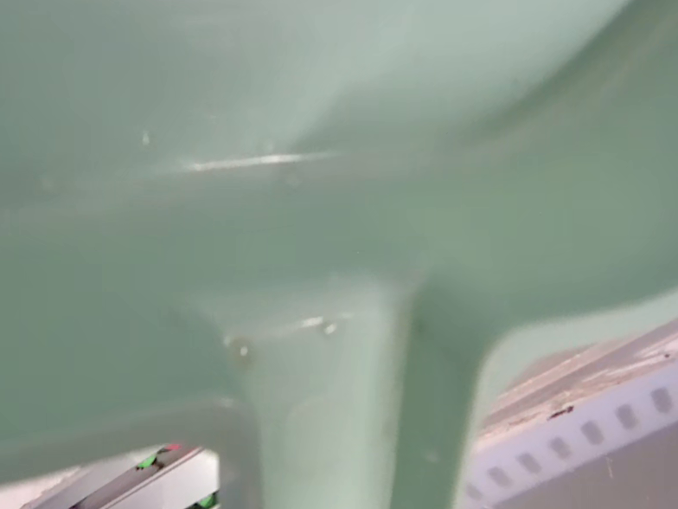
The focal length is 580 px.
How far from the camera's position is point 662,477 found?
0.238 meters

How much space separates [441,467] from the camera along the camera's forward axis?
6.9 cm

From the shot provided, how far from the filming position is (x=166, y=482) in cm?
16.7

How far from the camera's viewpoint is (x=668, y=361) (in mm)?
181

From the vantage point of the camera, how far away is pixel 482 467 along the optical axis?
0.201 m

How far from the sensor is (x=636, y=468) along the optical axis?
0.749 ft

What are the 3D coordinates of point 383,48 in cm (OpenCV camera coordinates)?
(0.4, -2.1, 6.9)

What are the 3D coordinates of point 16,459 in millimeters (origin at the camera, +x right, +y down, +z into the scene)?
(-31, 18, 51)

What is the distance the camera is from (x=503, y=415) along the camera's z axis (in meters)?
0.181

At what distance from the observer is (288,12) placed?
0.063 m

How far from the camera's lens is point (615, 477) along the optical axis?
0.229 m
